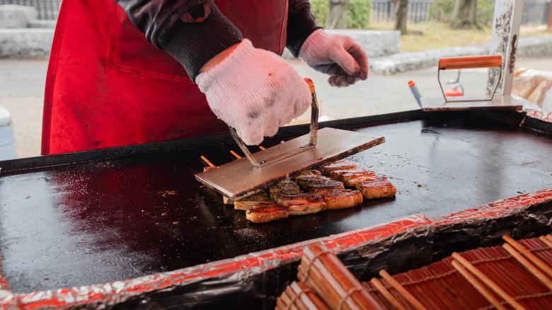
Okay, point (22, 260) versus point (204, 72): which one's closer to the camera?

Point (22, 260)

What is the direct line distance between the white knit glove at (255, 93) and point (22, 260)? No need to be exact.

About 11 inches

What depth does the camera see the white knit glove at (255, 93) at? No need to be exact.

About 24 inches

